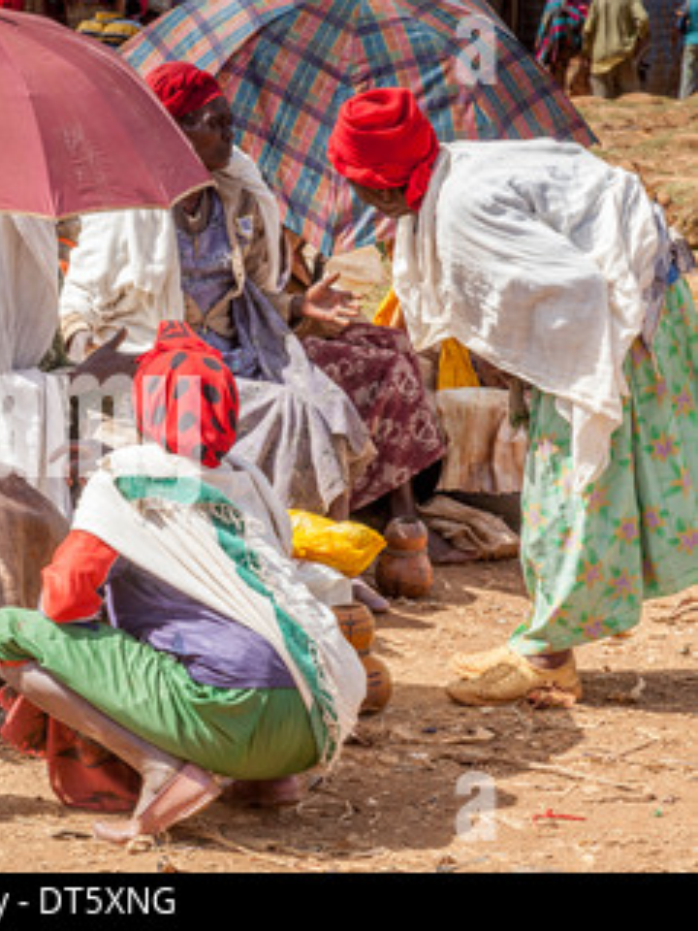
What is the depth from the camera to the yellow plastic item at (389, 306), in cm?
1784.4
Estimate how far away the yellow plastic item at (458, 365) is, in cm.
1754.7
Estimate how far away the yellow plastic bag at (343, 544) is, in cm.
1314.8
